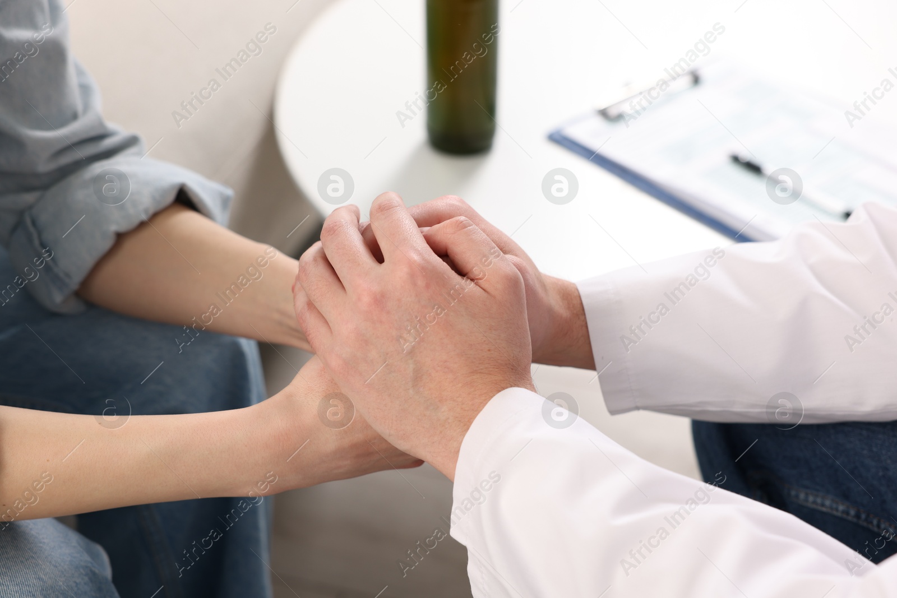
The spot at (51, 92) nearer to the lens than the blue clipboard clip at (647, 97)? yes
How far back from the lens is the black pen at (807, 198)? Maybe 83.1 centimeters.
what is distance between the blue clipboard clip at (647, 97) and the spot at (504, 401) Around 46.7 centimeters.
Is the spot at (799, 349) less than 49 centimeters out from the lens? no
